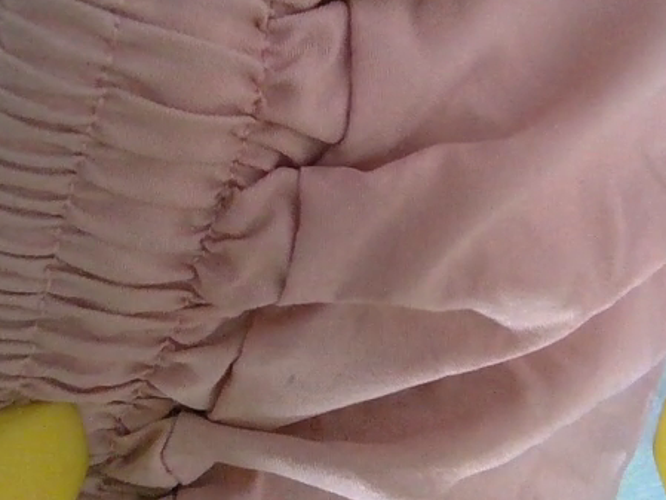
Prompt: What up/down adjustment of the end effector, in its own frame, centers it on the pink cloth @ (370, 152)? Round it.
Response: The gripper should go 0.03 m up.

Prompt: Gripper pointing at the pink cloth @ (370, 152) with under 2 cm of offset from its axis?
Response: no

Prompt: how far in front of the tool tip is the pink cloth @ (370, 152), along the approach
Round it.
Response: Around 0.03 m to go.

